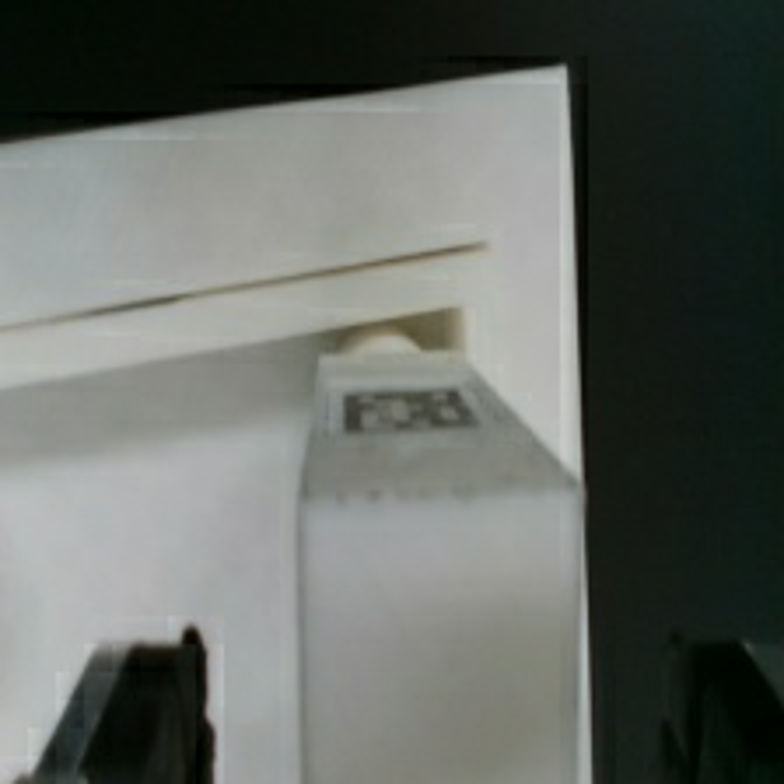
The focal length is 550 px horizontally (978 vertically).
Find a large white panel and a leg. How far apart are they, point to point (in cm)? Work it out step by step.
Large white panel: pixel (159, 456), depth ~ 14.0 cm
Leg: pixel (428, 526), depth ~ 6.0 cm
Offset across the image ~ 6.4 cm
Depth offset = 14.0 - 6.0 = 8.0 cm
Total distance = sqrt(offset across the image**2 + depth offset**2) = sqrt(6.4**2 + 8.0**2) = 10.2 cm
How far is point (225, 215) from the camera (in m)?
0.113
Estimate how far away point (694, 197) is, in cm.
15.6
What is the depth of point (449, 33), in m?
0.144
